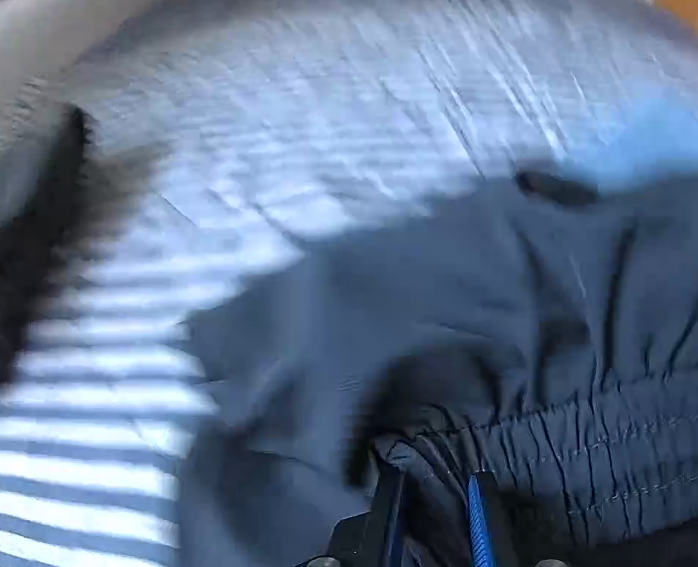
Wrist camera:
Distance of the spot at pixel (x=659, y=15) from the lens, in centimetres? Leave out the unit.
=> 74.4
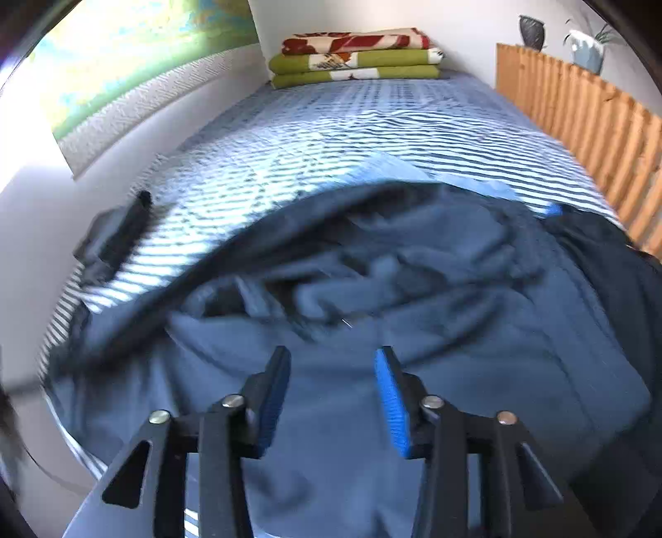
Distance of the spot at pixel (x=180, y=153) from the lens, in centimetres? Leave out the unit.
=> 74.2
